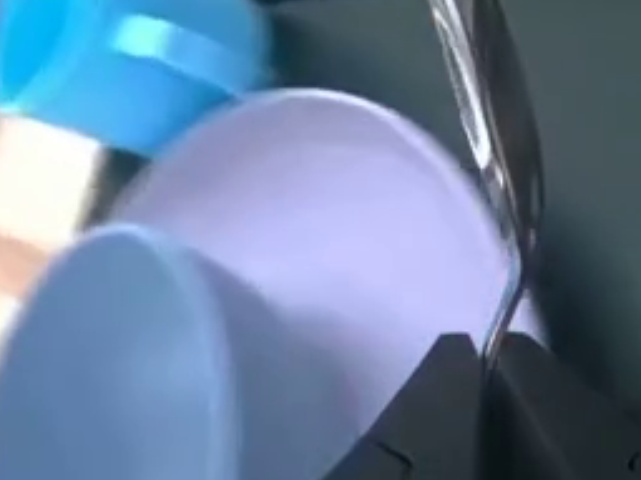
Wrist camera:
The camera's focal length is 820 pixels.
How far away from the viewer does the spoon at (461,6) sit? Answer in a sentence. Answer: The spoon at (461,6) is at a depth of 115 mm.
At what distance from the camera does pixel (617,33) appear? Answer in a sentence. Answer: Pixel (617,33) sits 241 mm from the camera.
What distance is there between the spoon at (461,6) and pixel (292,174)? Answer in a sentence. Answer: The 3D distance between the spoon at (461,6) and pixel (292,174) comes to 193 mm.
